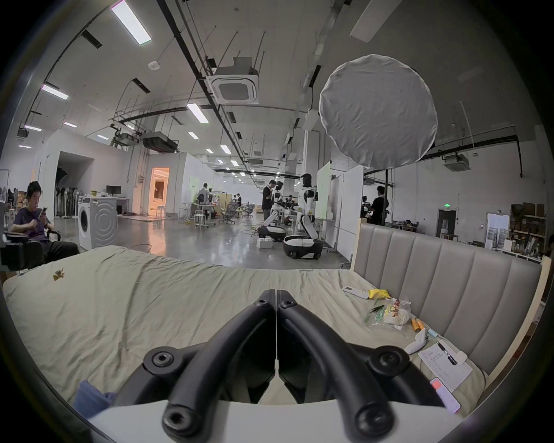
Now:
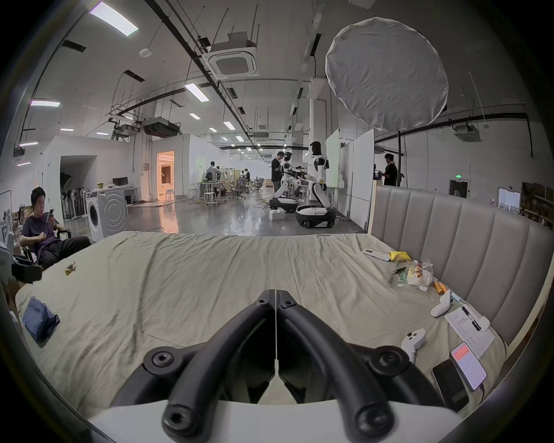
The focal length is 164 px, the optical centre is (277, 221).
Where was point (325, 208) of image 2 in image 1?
[312, 240]
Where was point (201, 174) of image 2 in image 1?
[194, 195]
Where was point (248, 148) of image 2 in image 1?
[242, 173]
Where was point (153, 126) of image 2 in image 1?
[152, 140]
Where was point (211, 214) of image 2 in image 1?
[199, 236]
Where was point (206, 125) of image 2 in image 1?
[203, 146]
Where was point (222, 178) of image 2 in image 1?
[214, 201]
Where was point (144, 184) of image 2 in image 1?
[137, 196]
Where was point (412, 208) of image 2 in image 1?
[393, 248]
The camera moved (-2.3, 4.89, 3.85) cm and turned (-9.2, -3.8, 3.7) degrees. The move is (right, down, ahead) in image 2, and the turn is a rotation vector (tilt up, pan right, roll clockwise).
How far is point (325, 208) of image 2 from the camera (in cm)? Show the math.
Same point in image 1: (312, 240)
Lens distortion: small
With the camera's turn undone = (312, 240) rotated by (9.2, 3.8, -3.7) degrees = (324, 211)
Disparity in y = 211 - 208 = 3 px, too small to triangulate
Estimated depth ~ 284.5 cm
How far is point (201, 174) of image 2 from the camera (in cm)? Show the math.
Same point in image 1: (194, 195)
Lens distortion: too large to triangulate
Estimated depth ~ 674.1 cm
